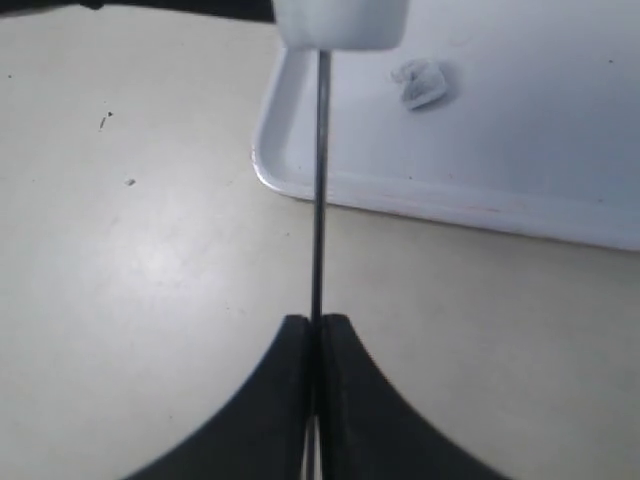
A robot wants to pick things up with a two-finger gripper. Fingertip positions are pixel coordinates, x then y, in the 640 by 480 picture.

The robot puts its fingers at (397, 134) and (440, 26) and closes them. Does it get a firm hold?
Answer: No

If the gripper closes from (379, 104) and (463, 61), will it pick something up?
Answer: Yes

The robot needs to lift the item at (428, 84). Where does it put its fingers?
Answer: [[380, 105], [465, 66]]

